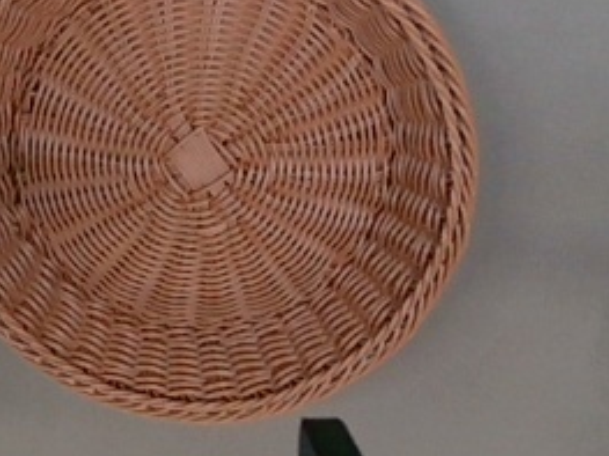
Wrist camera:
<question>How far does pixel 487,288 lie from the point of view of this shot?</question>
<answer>approximately 0.572 m</answer>
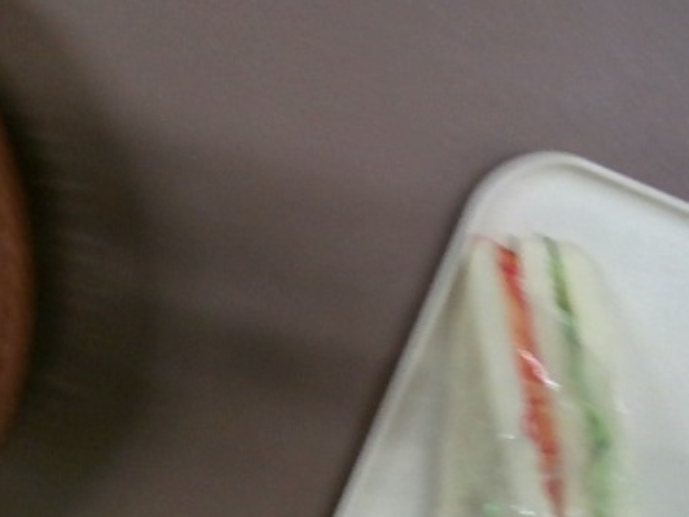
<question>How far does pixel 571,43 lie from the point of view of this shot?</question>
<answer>approximately 0.284 m</answer>
